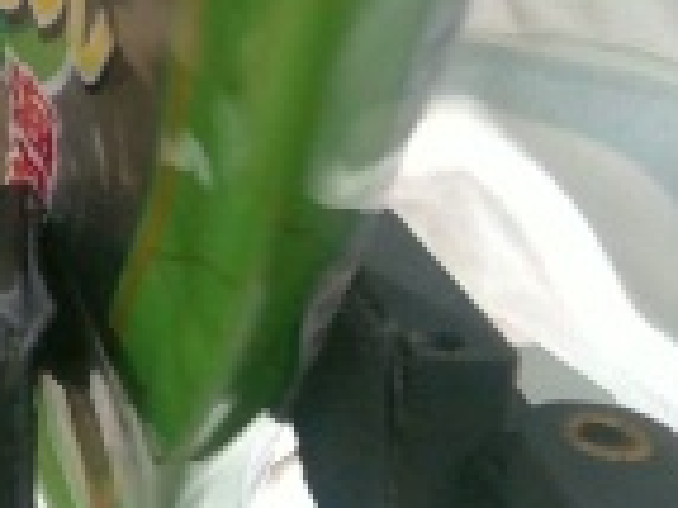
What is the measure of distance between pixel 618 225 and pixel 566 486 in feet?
0.465

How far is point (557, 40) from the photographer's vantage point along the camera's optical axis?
0.194 metres

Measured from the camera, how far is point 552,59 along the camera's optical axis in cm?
19.9

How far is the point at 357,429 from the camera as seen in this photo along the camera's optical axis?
8.4 cm

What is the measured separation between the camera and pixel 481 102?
209 mm

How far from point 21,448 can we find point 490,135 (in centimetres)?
14.8

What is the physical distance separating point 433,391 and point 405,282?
0.013 metres

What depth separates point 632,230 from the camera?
0.672 feet

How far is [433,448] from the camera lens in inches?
3.11

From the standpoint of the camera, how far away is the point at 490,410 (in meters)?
0.079

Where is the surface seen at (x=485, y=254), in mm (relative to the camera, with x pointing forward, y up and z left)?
(211, 0, -27)

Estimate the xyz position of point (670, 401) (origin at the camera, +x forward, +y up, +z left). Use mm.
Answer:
(198, -25, -55)

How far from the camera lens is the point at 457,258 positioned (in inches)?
8.47
